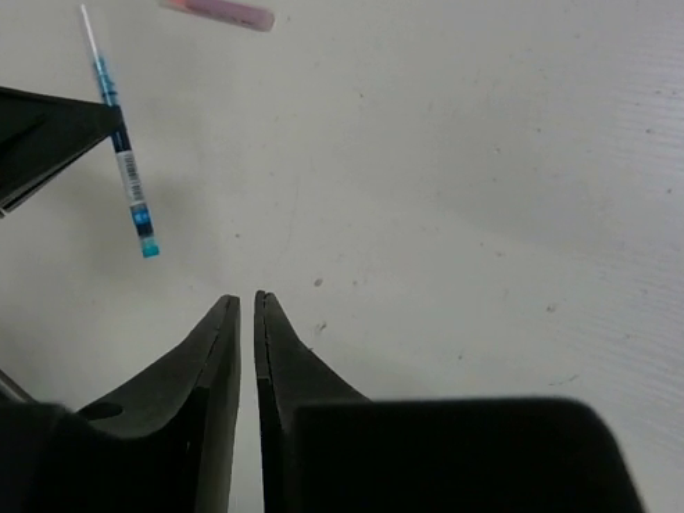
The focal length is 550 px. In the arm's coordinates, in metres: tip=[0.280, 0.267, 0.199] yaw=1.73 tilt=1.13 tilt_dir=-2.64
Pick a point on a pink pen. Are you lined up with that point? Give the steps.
Pink pen: pixel (226, 11)
Going straight down, the gripper lands at: (453, 308)
Offset right in the picture ≈ -0.144 m
Offset up in the picture ≈ 0.213 m
Picture right, in the arm's axes = (cos(yaw), sin(yaw)) = (cos(1.73), sin(1.73)) = (-0.159, 0.987)
Picture up, in the arm's axes = (-sin(yaw), cos(yaw)) = (-0.987, -0.159)
Move = offset right × picture right + offset up × picture up = -0.144 × (-0.159, 0.987) + 0.213 × (-0.987, -0.159) = (-0.187, -0.176) m
New position = tip + move = (0.280, 0.267) + (-0.187, -0.176) = (0.093, 0.091) m
Length of the move = √((-0.187)² + (-0.176)²) = 0.257 m
Lined up (within 0.02 m)? 0.257 ≥ 0.02, so no
